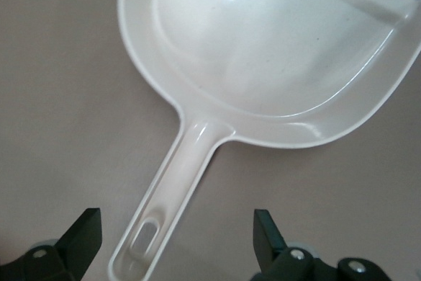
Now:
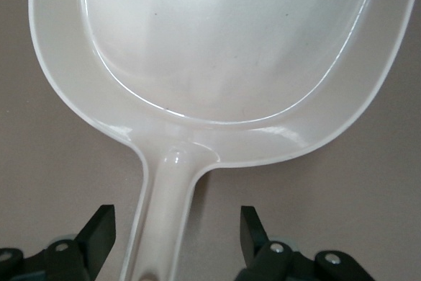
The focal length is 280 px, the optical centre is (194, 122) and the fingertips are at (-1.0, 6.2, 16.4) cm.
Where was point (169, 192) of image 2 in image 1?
[190, 150]
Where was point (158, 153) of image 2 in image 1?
[193, 119]
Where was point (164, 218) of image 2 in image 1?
[183, 169]
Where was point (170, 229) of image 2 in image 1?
[186, 178]
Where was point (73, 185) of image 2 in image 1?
[102, 129]
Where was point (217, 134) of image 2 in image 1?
[238, 116]
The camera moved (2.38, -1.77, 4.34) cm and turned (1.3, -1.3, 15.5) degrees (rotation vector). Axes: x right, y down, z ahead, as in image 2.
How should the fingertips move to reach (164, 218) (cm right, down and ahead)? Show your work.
Match in image 1: (183, 169)
Lens distortion: small
Without the rotation = (183, 169) rotated by (-1.3, 1.3, -15.5) degrees = (203, 176)
Parallax in y = 176 - 218 = -42 px
Pixels from centre = 176 - 122 = 54 px
Depth = (focal length · move down - pixels from centre · move ahead) / parallax = (280 · (-1.77) - 54 · 4.34) / (-42) = (-495.6 - 234.36) / (-42) = -729.96 / (-42) = 17.4 cm
Right of the camera = (x - centre x) · depth / focal length = (164 - 194) · 17.4 / 280 = -1.9 cm
Down from the camera = (y - centre y) · depth / focal length = (218 - 122) · 17.4 / 280 = 6.0 cm
Offset = (right, down, depth) - fingertips = (-1.9, 6.0, 17.4) - (-1.0, 6.2, 16.4) = (-0.9, -0.2, 1.0) cm
Would closing now pinch that exact spot? maybe
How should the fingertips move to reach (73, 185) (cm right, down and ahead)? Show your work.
Match in image 1: (102, 129)
Lens distortion: small
Without the rotation = (102, 129) rotated by (-1.3, 1.3, -15.5) degrees = (115, 159)
Parallax in x = 115 - 73 = 42 px
Pixels from centre = 115 - 194 = -79 px
Depth = (focal length · move right - pixels from centre · move ahead) / parallax = (280 · 2.38 - (-79) · 4.34) / 42 = (666.4 - (-342.86)) / 42 = 1009.26 / 42 = 24.0 cm
Right of the camera = (x - centre x) · depth / focal length = (73 - 194) · 24.0 / 280 = -10.4 cm
Down from the camera = (y - centre y) · depth / focal length = (185 - 122) · 24.0 / 280 = 5.4 cm
Offset = (right, down, depth) - fingertips = (-10.4, 5.4, 24.0) - (-1.0, 6.2, 16.4) = (-9.4, -0.8, 7.6) cm
Would closing now pinch that exact spot? no
